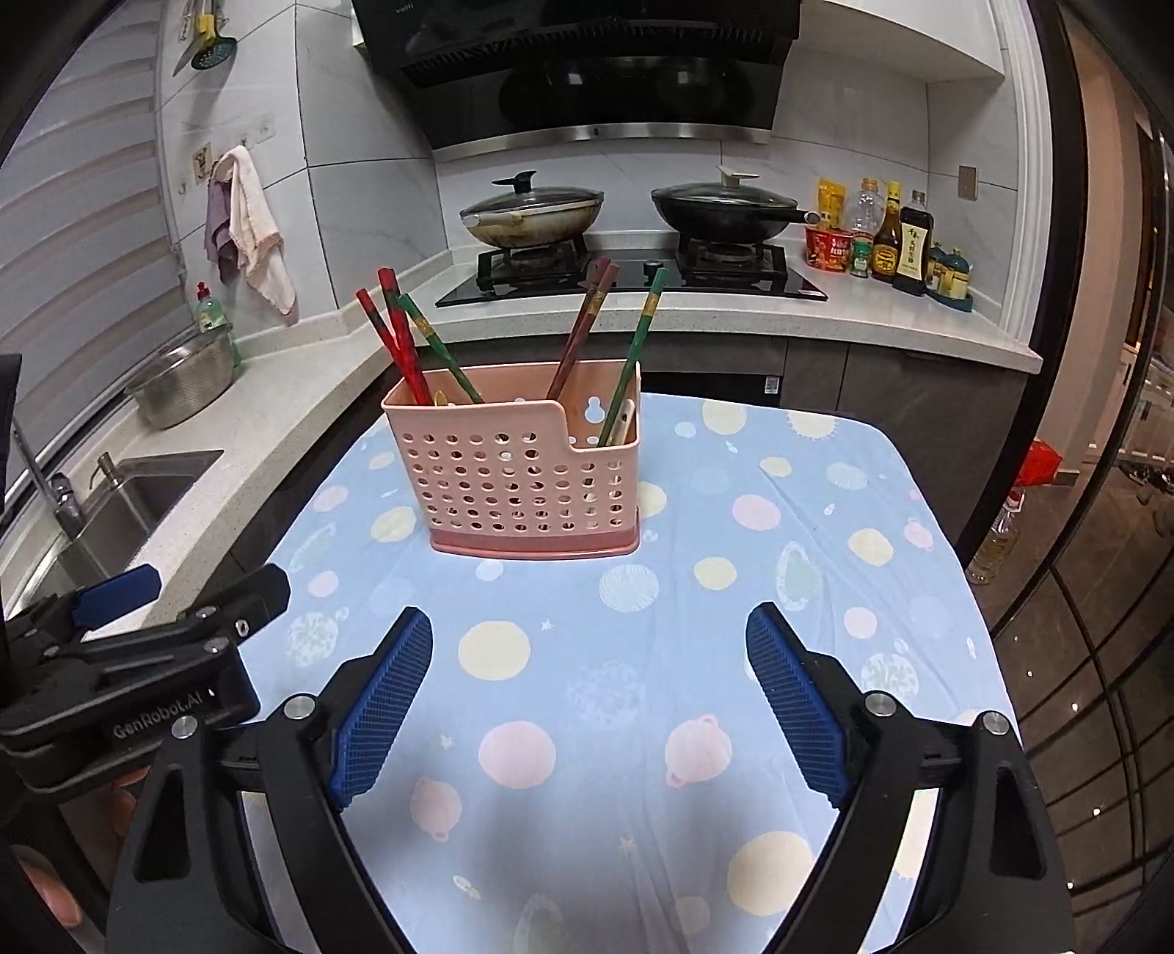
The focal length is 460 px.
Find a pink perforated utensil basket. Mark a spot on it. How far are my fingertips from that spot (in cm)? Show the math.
Where the fingertips would meet: at (593, 618), depth ≈ 12.9 cm
Pink perforated utensil basket: at (511, 475), depth ≈ 32.4 cm
Forward = object depth - fingertip depth = 32.4 - 12.9 = 19.5 cm
Right of the fingertips ≈ -5.7 cm
Down from the fingertips ≈ -5.0 cm
Straight-line distance = sqrt(forward^2 + right^2 + down^2) = sqrt(19.5^2 + (-5.7)^2 + (-5.0)^2) = 20.9 cm
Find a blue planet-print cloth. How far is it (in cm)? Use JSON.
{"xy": [593, 780], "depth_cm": 23.2}
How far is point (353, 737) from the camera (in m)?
0.065
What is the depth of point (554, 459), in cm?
31.3
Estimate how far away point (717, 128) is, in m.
0.826
